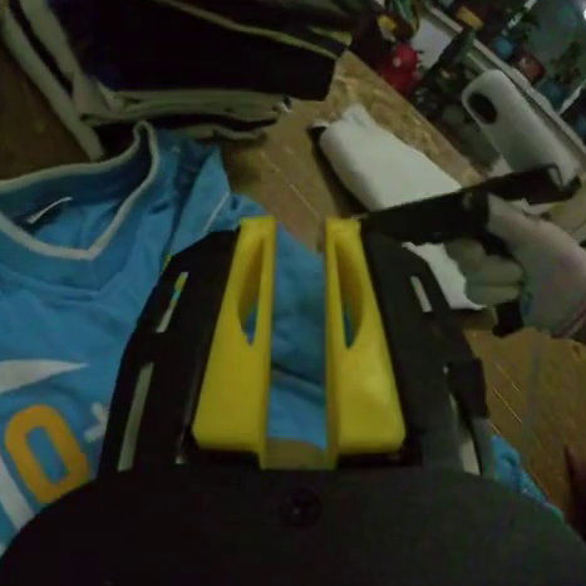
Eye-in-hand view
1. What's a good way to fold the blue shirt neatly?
Smooth it flat, then fold the sides in
2. Between the white cloth at <383, 165> and the point at <89, 90>, what's the distance (cm)?
Around 44.2 centimetres.
3. In terms of depth, which comes first from the camera: the white cloth at <383, 165> or the point at <310, 369>?
The point at <310, 369> is closer to the camera.
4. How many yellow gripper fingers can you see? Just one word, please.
Two
5. At what distance from the camera does the point at <484, 284> appear (cm)?
That's 23.2 centimetres.
6. Give the depth of the point at <34, 0> relative to the camera. Answer in cm.
Roughly 29.8 centimetres from the viewpoint.
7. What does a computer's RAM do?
Temporarily holds data in use
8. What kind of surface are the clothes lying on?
A brown wooden surface
